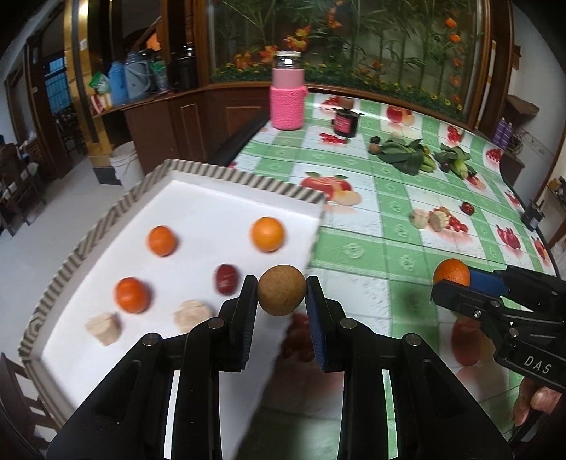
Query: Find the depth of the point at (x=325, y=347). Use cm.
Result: Approx. 7.1 cm.
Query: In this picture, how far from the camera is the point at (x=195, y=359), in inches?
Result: Approx. 2.3 in.
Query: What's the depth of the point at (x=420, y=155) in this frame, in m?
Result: Approx. 0.345 m.
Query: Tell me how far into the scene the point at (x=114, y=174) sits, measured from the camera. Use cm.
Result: Approx. 153.2 cm.
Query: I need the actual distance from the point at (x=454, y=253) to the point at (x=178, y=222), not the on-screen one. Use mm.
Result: Approx. 363 mm.
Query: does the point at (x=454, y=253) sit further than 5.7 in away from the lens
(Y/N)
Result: Y.
